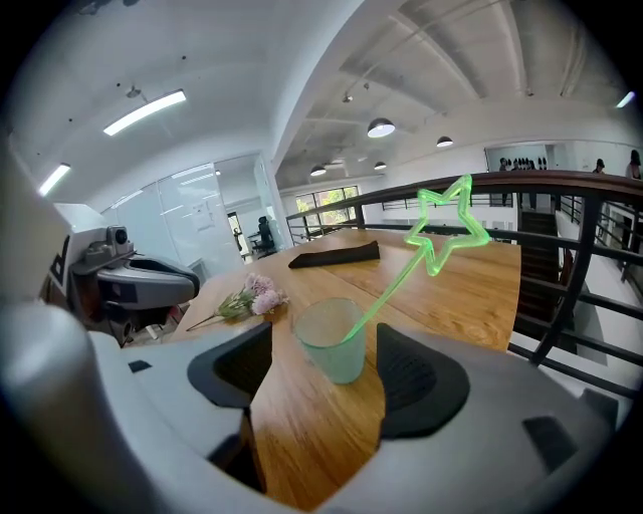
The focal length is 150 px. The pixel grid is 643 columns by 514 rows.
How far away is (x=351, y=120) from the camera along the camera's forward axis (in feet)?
10.99

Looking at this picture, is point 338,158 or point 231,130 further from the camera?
point 338,158

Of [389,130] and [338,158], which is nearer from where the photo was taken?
[389,130]

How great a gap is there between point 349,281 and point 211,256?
281.9 centimetres

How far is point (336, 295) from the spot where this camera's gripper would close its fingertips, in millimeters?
263

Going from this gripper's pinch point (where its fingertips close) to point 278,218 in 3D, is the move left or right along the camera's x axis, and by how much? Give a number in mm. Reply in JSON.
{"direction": "left", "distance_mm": 811}

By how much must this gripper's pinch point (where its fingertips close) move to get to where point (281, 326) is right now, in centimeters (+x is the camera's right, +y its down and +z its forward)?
(-8.0, 10.5, 19.6)

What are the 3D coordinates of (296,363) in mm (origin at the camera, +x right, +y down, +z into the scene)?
(-40, 175, 207)

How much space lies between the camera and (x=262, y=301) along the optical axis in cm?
34.8

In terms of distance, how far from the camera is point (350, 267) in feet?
1.60

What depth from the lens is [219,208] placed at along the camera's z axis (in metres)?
2.28

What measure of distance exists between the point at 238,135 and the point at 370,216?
5.98 metres

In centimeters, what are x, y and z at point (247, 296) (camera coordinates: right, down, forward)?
(-20.1, 11.6, 37.8)

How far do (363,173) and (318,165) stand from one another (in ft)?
5.93

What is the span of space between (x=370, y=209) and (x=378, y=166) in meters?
2.02

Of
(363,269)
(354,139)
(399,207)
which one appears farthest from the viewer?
(399,207)

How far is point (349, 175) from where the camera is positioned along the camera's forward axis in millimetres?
5242

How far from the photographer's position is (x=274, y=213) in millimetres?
2705

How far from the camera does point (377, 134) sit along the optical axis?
2.19m

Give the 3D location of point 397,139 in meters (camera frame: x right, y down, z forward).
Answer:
(2.917, -4.457, 4.691)

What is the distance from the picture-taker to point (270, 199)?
2.66 metres

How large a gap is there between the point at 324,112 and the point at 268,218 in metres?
2.87

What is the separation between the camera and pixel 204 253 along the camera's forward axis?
2.28 meters

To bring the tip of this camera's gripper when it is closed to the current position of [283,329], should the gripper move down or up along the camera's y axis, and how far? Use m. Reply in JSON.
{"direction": "down", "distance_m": 0.106}

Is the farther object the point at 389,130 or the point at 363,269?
the point at 389,130

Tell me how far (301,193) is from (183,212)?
164.18 inches

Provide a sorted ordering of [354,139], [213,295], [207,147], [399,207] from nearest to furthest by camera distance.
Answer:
[213,295], [207,147], [354,139], [399,207]
